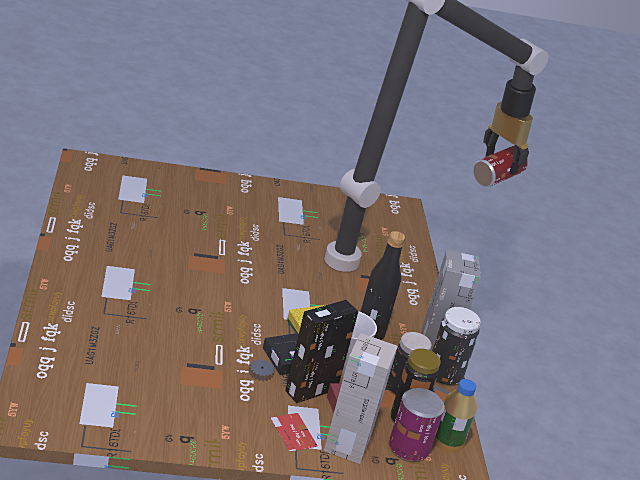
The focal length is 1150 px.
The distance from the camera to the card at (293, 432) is 1.99 m.
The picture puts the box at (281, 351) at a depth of 2.13 m.
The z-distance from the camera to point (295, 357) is 2.03 m.
